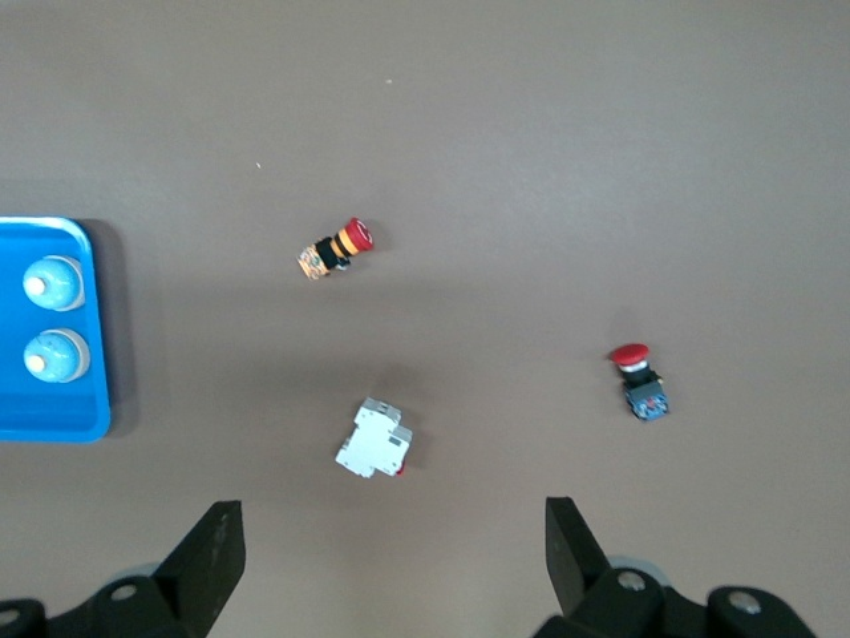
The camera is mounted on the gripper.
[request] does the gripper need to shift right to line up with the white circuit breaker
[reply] nope
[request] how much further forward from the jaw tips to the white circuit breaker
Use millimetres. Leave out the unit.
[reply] 394
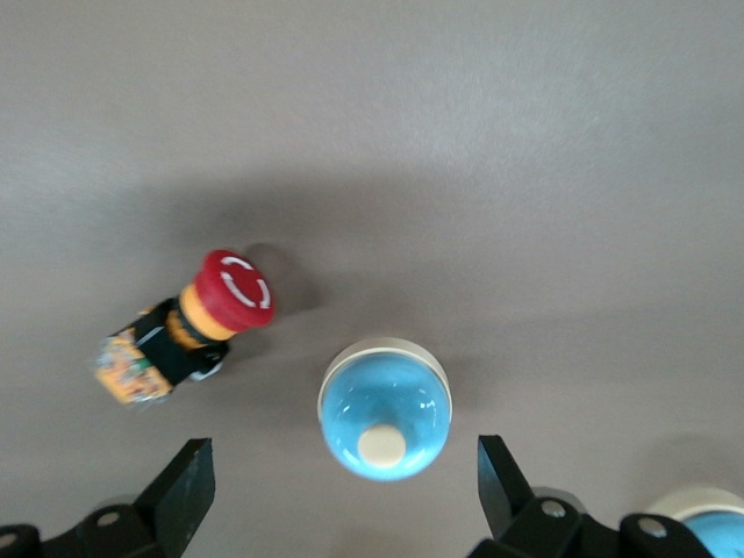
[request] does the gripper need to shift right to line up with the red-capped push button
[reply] nope
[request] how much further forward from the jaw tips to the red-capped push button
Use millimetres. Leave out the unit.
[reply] 28
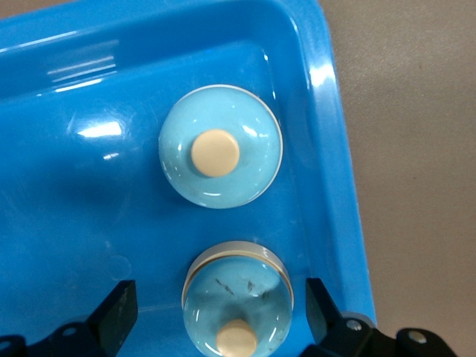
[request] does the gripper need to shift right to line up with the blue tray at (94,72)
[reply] nope
